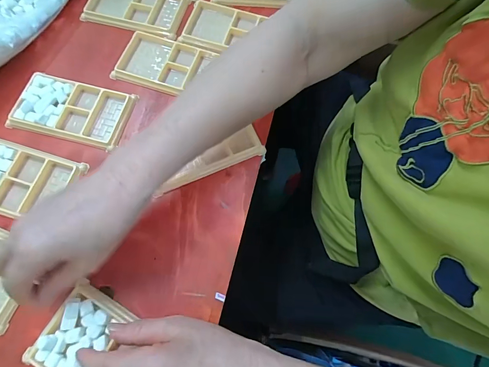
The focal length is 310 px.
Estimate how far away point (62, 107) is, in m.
0.370
